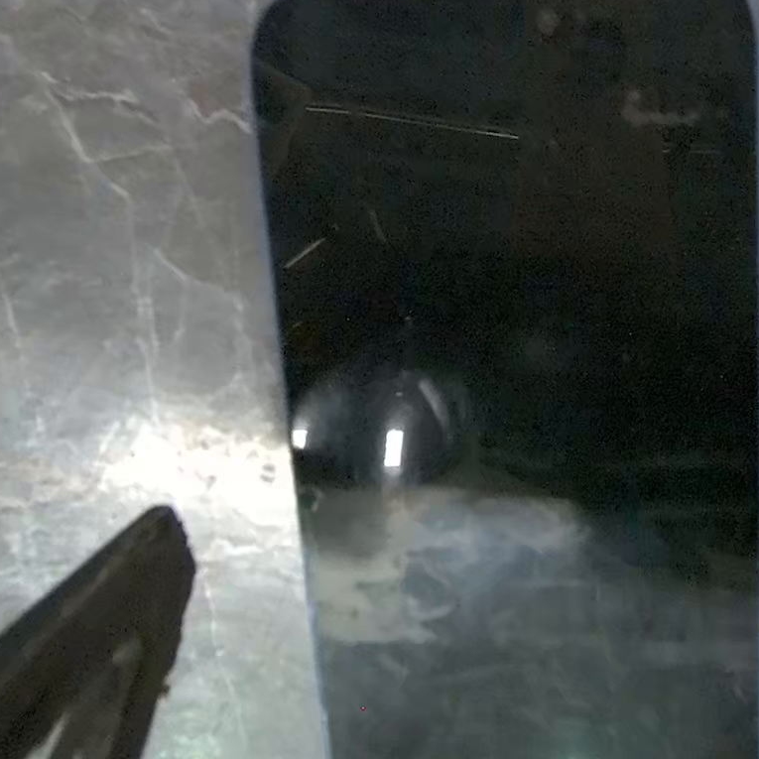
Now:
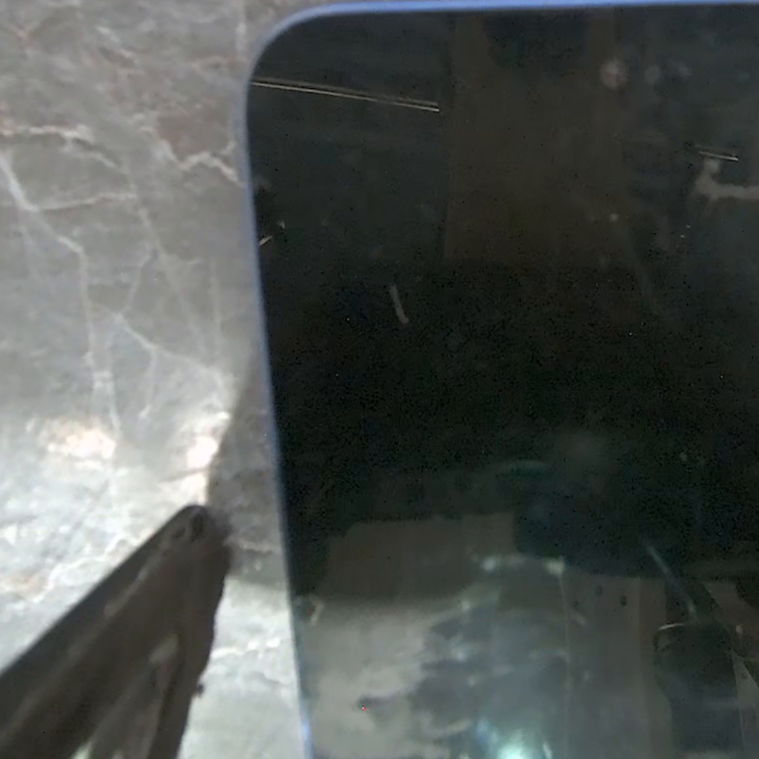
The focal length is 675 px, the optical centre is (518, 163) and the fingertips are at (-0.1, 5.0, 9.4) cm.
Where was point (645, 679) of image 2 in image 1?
[604, 568]
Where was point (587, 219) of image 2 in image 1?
[532, 147]
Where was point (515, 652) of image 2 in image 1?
[488, 541]
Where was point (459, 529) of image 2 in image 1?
[434, 427]
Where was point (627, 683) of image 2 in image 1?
[589, 572]
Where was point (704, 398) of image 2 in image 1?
[641, 303]
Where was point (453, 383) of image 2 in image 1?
[426, 294]
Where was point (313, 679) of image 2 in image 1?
[316, 563]
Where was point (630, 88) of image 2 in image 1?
[562, 33]
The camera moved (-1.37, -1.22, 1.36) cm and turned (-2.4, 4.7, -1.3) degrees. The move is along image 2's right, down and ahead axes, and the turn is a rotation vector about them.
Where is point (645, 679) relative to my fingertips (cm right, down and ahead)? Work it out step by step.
Match in image 1: (604, 568)
Lens distortion: small
Without the rotation = (604, 568) rotated by (2.4, -4.7, 1.3) degrees = (538, 529)
Parallax in y = 529 - 679 = -150 px
Pixels from centre = 529 - 163 = 366 px
Depth = (focal length * move down - pixels from centre * move ahead) / parallax = (675 * (-1.22) - 366 * 1.36) / (-150) = (-823.5 - 497.76) / (-150) = -1321.26 / (-150) = 8.8 cm
Right of the camera: about 1.6 cm
Down from the camera: about 6.3 cm
From the fingertips = (right, down, depth) - fingertips = (1.6, 6.3, 8.8) - (-0.1, 5.0, 9.4) = (1.7, 1.3, -0.6) cm
Between the fingers? yes
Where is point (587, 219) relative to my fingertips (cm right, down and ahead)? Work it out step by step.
Match in image 1: (532, 147)
Lens distortion: small
Without the rotation = (532, 147) rotated by (2.4, -4.7, 1.3) degrees = (477, 118)
Parallax in x = 477 - 587 = -110 px
Pixels from centre = 477 - 518 = -41 px
Depth = (focal length * move right - pixels from centre * move ahead) / parallax = (675 * (-1.37) - (-41) * 1.36) / (-110) = (-924.75 - (-55.76)) / (-110) = -868.99 / (-110) = 7.9 cm
Right of the camera = (x - centre x) * depth / focal length = (587 - 518) * 7.9 / 675 = 0.8 cm
Down from the camera = (y - centre y) * depth / focal length = (219 - 163) * 7.9 / 675 = 0.7 cm
From the fingertips = (right, down, depth) - fingertips = (0.8, 0.7, 7.9) - (-0.1, 5.0, 9.4) = (0.9, -4.3, -1.5) cm
Between the fingers? no
